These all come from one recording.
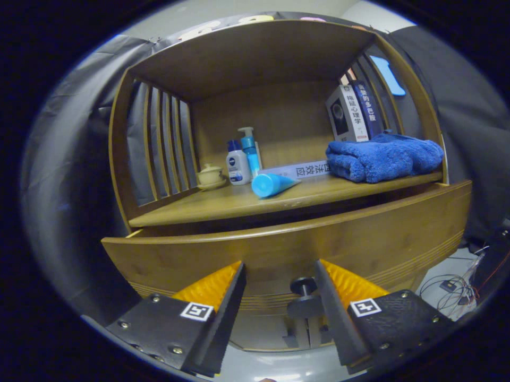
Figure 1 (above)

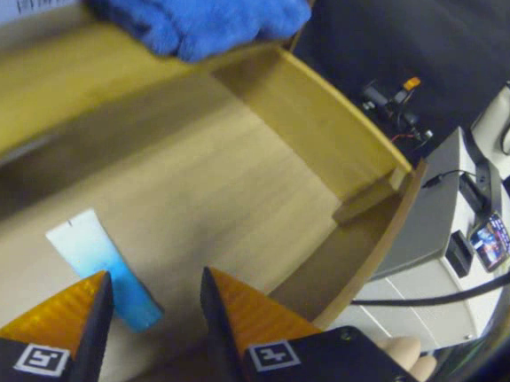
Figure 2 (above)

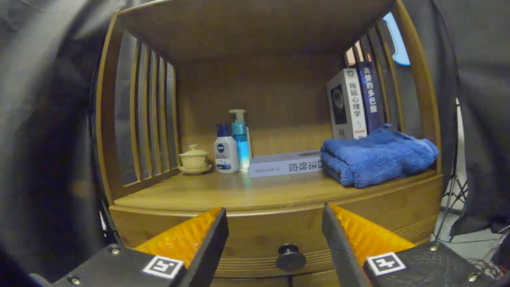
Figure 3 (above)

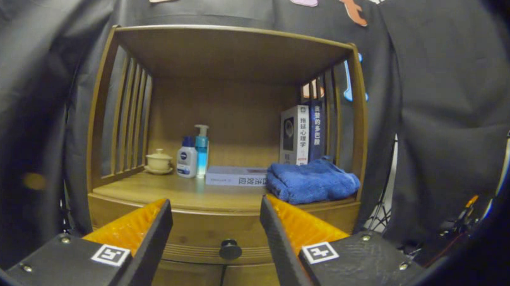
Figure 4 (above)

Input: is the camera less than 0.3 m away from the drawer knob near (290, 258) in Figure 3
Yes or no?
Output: yes
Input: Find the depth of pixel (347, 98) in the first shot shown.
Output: I'd estimate 0.315 m.
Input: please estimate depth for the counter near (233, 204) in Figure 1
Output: About 0.230 m from the camera.
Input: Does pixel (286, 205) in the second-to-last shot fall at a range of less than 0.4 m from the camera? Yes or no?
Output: yes
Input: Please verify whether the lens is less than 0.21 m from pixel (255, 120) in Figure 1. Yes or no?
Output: no
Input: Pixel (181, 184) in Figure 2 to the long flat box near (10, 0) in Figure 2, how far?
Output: I'd say 0.281 m.
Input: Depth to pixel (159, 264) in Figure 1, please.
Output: Approximately 0.153 m.
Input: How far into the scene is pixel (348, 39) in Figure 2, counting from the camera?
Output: I'd say 0.895 m.
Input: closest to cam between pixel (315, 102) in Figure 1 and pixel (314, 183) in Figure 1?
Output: Pixel (314, 183) in Figure 1, by the look of it.
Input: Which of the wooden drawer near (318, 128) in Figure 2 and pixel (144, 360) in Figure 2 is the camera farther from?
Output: The wooden drawer near (318, 128) in Figure 2 lies farther out.
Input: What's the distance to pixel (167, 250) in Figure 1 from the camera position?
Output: Roughly 0.148 m.
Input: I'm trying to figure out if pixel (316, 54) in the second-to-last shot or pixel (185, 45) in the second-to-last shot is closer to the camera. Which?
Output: pixel (185, 45) in the second-to-last shot
